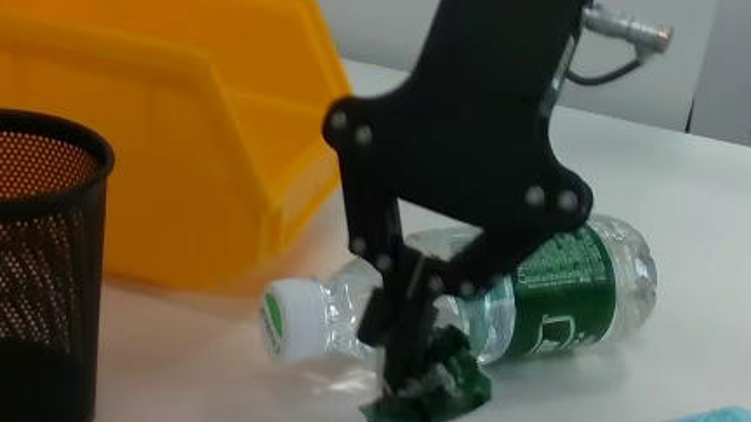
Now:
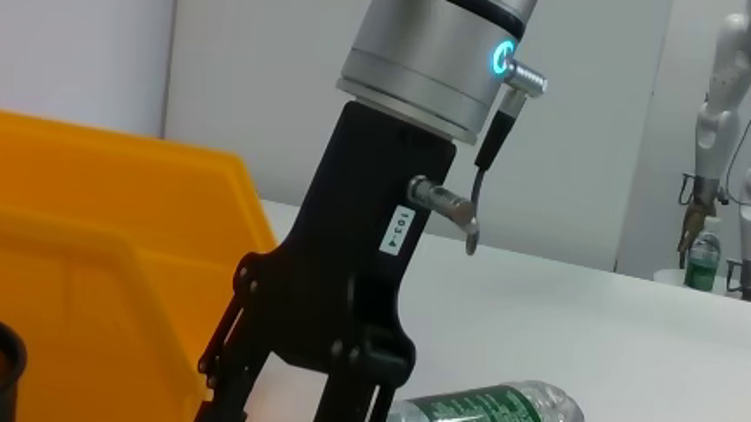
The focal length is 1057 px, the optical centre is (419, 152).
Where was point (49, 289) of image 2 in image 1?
[132, 110]
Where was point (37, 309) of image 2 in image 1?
[121, 130]
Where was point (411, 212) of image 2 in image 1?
moved
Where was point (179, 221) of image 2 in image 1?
[255, 59]
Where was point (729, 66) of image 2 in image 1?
out of view
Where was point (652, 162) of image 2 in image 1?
[729, 43]
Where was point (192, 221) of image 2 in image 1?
[266, 59]
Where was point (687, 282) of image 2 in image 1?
out of view
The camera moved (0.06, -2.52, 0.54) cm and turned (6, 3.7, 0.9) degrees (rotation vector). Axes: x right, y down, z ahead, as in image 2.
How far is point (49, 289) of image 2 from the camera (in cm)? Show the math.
In image 1: (132, 110)
Lens distortion: small
With the camera's turn undone = (132, 110) rotated by (-6, -3.7, -0.9) degrees = (57, 226)
Disparity in y = 226 - 289 = -63 px
Pixels from centre = 226 - 152 = 74 px
Depth = (focal length * move down - pixels from centre * move ahead) / disparity = (1057 * (-2.52) - 74 * 0.54) / (-63) = (-2663.64 - 39.96) / (-63) = -2703.6 / (-63) = 42.9 cm
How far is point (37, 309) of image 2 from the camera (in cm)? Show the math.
In image 1: (121, 130)
Lens distortion: small
With the camera's turn undone = (121, 130) rotated by (-6, -3.7, -0.9) degrees = (45, 247)
Disparity in y = 247 - 309 = -62 px
Pixels from centre = 247 - 152 = 95 px
Depth = (focal length * move down - pixels from centre * move ahead) / disparity = (1057 * (-2.52) - 95 * 0.54) / (-62) = (-2663.64 - 51.3) / (-62) = -2714.94 / (-62) = 43.8 cm
